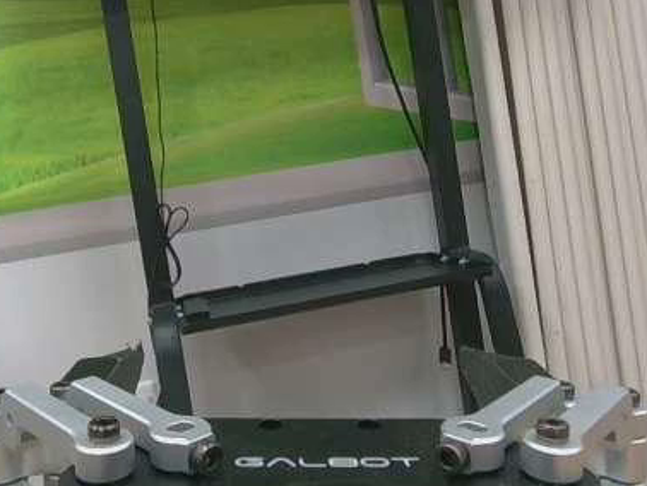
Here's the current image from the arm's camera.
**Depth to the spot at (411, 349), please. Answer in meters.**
Roughly 1.34 m

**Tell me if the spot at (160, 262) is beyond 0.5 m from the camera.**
Yep

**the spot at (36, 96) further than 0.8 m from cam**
Yep

